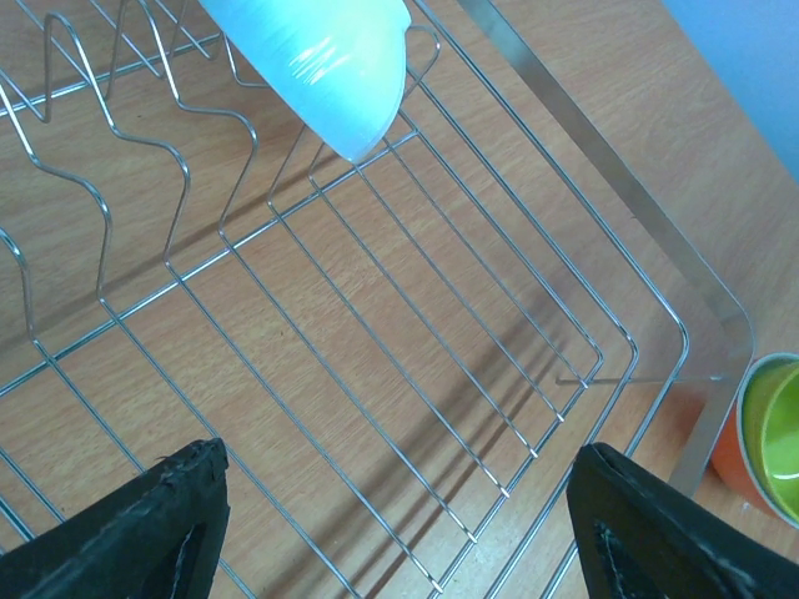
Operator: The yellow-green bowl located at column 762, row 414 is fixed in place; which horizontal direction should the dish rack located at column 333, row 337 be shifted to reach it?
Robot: Right
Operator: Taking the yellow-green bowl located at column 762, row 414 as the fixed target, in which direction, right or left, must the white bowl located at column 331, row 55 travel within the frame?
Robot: Right
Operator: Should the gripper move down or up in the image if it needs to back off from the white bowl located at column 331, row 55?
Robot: Down
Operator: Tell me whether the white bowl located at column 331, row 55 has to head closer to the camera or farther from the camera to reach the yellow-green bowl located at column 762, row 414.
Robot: Farther
